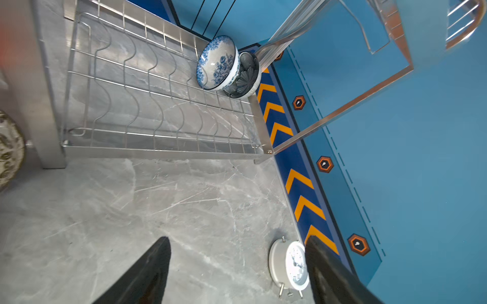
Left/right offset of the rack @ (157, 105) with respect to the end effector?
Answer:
6.5 inches to the left
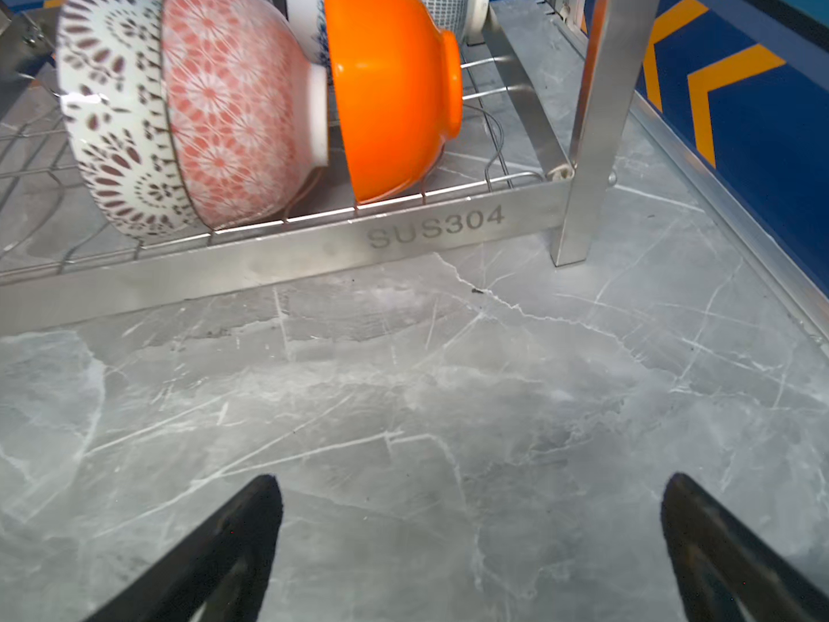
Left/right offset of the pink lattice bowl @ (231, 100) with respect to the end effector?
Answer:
3.8 inches to the left
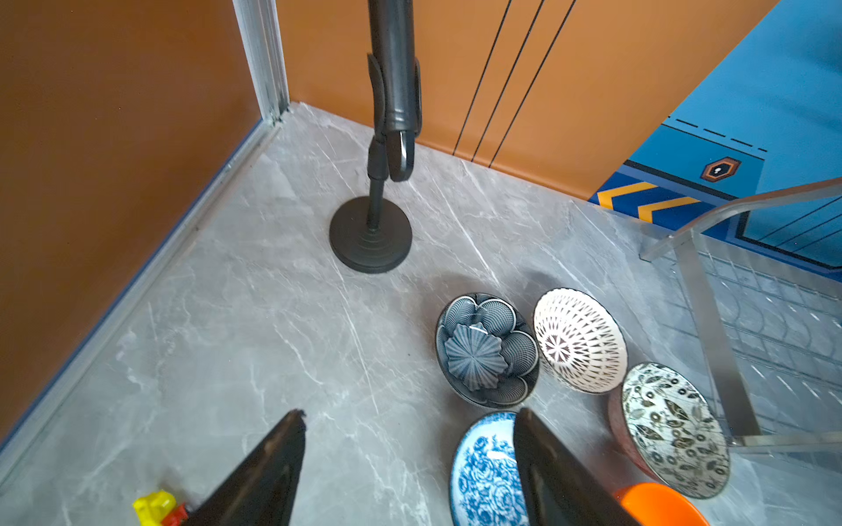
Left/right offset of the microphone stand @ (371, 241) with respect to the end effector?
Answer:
2.1 inches to the left
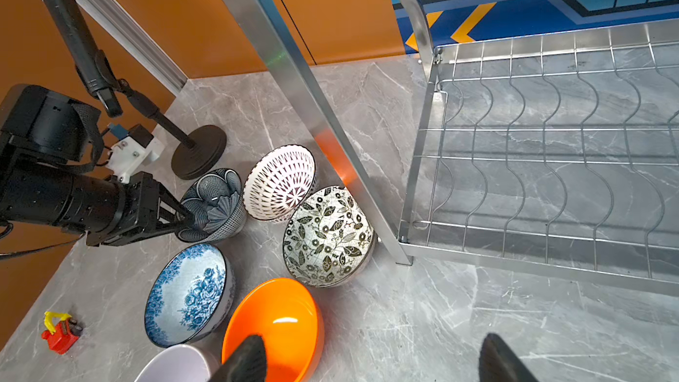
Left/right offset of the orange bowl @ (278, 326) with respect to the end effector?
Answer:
4.3 inches to the left
